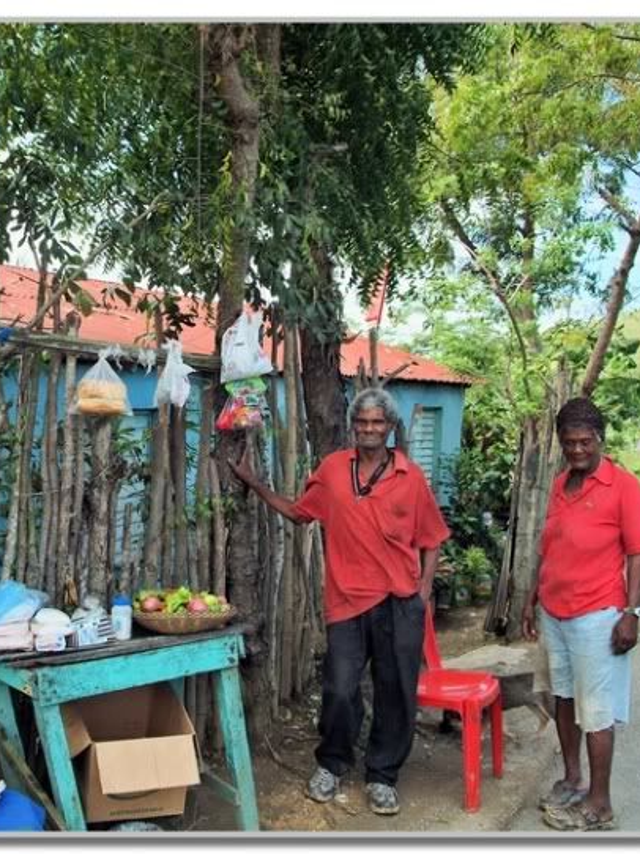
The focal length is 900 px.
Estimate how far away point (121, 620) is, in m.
3.174
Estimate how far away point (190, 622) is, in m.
3.186
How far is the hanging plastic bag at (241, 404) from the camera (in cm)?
376.2
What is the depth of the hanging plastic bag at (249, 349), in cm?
372.5
